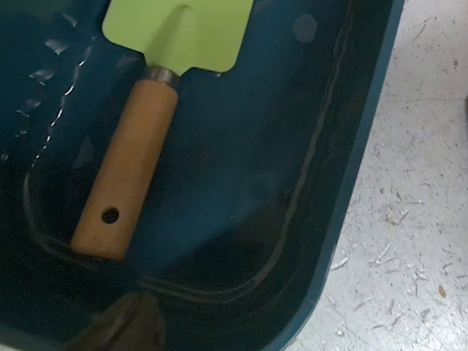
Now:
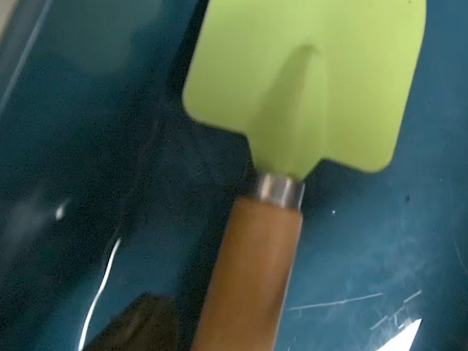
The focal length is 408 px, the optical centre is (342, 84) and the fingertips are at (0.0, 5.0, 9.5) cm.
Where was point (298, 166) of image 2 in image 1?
[176, 69]
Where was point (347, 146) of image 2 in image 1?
[207, 59]
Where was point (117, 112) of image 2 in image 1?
[62, 28]
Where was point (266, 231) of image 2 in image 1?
[153, 93]
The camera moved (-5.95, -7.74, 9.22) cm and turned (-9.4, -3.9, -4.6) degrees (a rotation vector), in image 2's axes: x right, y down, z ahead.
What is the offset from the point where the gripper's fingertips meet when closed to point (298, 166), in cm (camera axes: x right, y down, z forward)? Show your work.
In image 1: (176, 69)
Lens distortion: small
Without the rotation = (176, 69) rotated by (9.4, 3.9, 4.6) degrees = (209, -10)
Parallax in y = -10 − 166 = -176 px
Pixels from centre = -10 − 84 = -94 px
Depth = (focal length × move down − pixels from centre × move ahead) ÷ parallax = (408 × (-7.74) − (-94) × 9.22) ÷ (-176) = (-3157.92 − (-866.68)) ÷ (-176) = -2291.24 ÷ (-176) = 13.0 cm
Right of the camera = (x − centre x) × depth ÷ focal length = (298 − 342) × 13.0 ÷ 408 = -1.4 cm
Down from the camera = (y − centre y) × depth ÷ focal length = (166 − 84) × 13.0 ÷ 408 = 2.6 cm
Offset = (right, down, depth) − fingertips = (-1.4, 2.6, 13.0) − (0.0, 5.0, 9.5) = (-1.4, -2.4, 3.5) cm
Between the fingers? no
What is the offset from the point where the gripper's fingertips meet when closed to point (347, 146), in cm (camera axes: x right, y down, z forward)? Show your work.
In image 1: (207, 59)
Lens distortion: small
Without the rotation = (207, 59) rotated by (9.4, 3.9, 4.6) degrees = (239, -18)
Parallax in y = -18 − 146 = -164 px
Pixels from centre = -18 − 84 = -102 px
Depth = (focal length × move down − pixels from centre × move ahead) ÷ parallax = (408 × (-7.74) − (-102) × 9.22) ÷ (-164) = (-3157.92 − (-940.44)) ÷ (-164) = -2217.48 ÷ (-164) = 13.5 cm
Right of the camera ≈ 0.1 cm
Down from the camera ≈ 1.9 cm
Offset = (right, down, depth) − fingertips = (0.1, 1.9, 13.5) − (0.0, 5.0, 9.5) = (0.1, -3.1, 4.0) cm
Between the fingers? no
